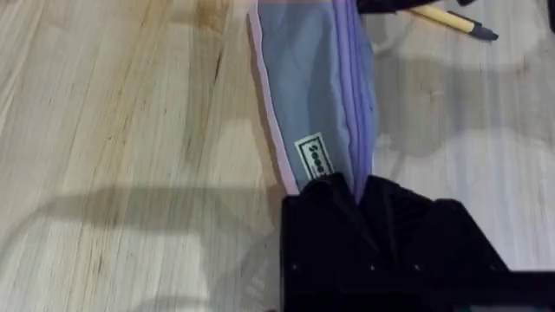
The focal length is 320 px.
### camera distance: the bag seen at (311, 87) less than the pen seen at (451, 20)? Answer yes or no.
yes

### The surface at (26, 295): more than 5 in from the lens or not? Answer yes or no.
yes

### Give the depth of the surface at (51, 100) relative to the camera. Round it. Tell me briefly.
About 9 in from the camera.

### Compute the depth of the surface at (172, 159) in camera coordinates. Round it. Tell me briefly.
The camera is 10 in from the surface at (172, 159).

### depth check: the surface at (546, 58) beyond the surface at (448, 102)? Answer yes or no.
yes

### From where this photo was taken, how far away is the surface at (133, 247)? Round it. Tell me briefly.
The depth is 9 in.

### From this vantage point, how far off is the surface at (12, 256)? Round it. Tell me briefly.
Maybe 8 in.

### Distance from the bag seen at (311, 87) to the pen seen at (451, 20)? Round it. Tell me briefly.
Approximately 9 in.

